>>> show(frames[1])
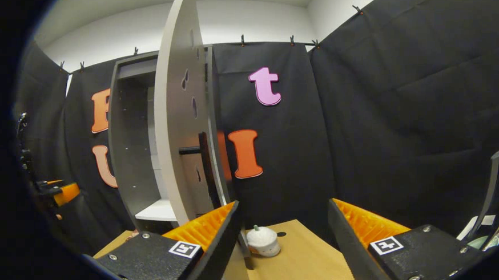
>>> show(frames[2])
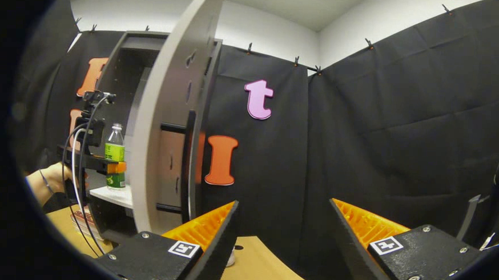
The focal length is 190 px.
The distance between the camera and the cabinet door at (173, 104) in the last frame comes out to 21.4 centimetres.
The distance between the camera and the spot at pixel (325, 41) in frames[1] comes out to 111.4 centimetres.
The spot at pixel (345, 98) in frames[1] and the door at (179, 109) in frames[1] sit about 110.0 centimetres from each other.
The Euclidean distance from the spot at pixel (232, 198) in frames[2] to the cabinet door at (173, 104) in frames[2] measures 99.7 centimetres.
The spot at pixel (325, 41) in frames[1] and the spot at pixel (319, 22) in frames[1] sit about 93.7 centimetres from each other.
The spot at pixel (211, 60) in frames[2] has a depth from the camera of 56.3 centimetres.
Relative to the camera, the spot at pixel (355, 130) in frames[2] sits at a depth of 91.6 centimetres.
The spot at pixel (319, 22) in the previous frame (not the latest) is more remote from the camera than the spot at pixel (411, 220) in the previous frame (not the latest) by 106.6 centimetres.
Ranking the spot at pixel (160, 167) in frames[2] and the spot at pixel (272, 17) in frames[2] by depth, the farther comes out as the spot at pixel (272, 17) in frames[2].
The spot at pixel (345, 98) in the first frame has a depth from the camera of 103.3 centimetres.
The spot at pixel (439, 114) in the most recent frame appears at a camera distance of 44.1 centimetres.
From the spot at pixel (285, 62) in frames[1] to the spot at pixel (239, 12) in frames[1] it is 127.0 centimetres.
